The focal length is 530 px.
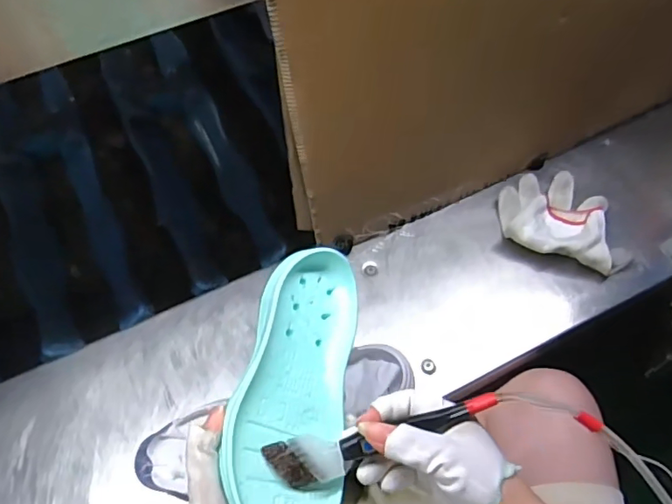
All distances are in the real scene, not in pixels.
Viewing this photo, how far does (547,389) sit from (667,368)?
0.854 feet

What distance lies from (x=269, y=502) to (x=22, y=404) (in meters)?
0.352

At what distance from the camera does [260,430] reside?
1.224 ft

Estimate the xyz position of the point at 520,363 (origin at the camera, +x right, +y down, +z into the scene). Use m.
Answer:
(0.201, 0.123, 0.566)

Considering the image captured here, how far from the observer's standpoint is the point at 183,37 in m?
0.918

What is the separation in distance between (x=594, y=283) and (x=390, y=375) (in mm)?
270

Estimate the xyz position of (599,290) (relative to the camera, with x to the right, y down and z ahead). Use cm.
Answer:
(29.8, 4.5, 59.0)

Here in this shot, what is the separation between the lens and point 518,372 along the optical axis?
1.874 ft

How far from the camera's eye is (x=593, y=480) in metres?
0.495

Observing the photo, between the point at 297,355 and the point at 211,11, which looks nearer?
the point at 211,11

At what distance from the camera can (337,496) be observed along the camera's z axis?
365mm

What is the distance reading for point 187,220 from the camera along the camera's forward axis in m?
0.746

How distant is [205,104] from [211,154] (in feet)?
0.313

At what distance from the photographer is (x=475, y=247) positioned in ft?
2.119

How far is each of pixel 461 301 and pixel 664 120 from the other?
0.419 metres

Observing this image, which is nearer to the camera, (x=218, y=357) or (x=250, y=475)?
(x=250, y=475)

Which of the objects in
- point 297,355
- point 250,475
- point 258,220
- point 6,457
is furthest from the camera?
point 258,220

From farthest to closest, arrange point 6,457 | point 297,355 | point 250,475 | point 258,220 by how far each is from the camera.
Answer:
point 258,220
point 6,457
point 297,355
point 250,475

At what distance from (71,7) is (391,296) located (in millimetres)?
409

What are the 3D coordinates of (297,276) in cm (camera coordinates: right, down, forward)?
(-3.0, 2.1, 43.0)

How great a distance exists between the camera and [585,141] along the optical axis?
712 millimetres

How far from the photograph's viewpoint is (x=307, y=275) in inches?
17.23

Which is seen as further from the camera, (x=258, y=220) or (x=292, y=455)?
(x=258, y=220)
